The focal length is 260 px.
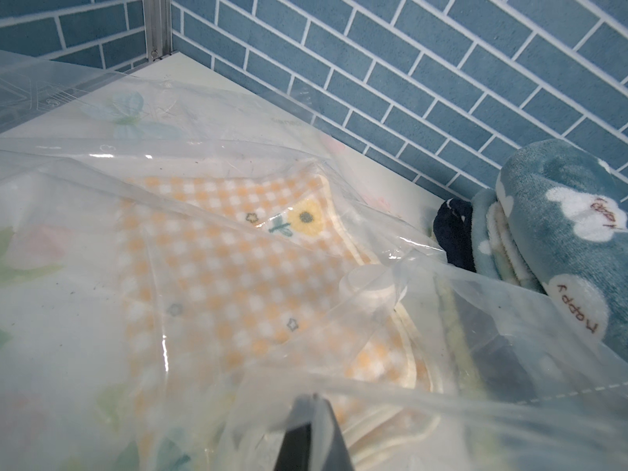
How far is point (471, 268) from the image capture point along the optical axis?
14.41 inches

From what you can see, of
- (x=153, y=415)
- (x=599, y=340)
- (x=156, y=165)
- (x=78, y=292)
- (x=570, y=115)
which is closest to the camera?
(x=153, y=415)

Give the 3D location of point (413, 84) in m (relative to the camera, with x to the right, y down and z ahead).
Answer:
(0.168, -0.237, 0.460)

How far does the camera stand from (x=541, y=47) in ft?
1.303

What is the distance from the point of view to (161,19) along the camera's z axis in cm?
46.6

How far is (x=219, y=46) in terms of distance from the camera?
49.3 cm

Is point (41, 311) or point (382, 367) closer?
point (41, 311)

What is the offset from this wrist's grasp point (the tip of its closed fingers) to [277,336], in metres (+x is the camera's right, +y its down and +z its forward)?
(-0.033, 0.032, 0.146)

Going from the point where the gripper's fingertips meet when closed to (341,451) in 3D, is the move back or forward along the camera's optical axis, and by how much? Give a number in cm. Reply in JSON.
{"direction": "back", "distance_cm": 2.8}

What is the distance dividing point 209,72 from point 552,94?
22.21 inches

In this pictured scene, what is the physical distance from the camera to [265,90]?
521 millimetres

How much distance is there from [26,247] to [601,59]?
703 millimetres

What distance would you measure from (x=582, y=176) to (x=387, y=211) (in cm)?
22.4

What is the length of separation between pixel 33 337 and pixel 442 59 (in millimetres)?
572

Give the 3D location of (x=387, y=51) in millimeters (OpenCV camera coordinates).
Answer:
(118, -275, 440)

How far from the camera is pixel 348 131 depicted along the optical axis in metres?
0.532

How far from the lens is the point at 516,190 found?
1.014 ft

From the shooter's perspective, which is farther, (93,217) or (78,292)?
(93,217)

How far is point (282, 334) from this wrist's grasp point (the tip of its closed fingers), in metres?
0.155

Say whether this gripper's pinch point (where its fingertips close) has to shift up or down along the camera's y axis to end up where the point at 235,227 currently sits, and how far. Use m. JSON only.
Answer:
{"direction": "up", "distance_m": 0.063}

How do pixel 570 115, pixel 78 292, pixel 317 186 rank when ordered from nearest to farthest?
pixel 78 292 → pixel 317 186 → pixel 570 115

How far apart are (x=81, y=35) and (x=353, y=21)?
385 millimetres

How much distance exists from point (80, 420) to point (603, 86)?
0.704 metres

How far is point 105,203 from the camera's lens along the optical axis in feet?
0.838

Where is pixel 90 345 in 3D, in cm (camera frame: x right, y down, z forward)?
(-16.3, 7.5, 18.7)

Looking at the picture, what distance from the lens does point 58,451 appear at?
0.495 ft
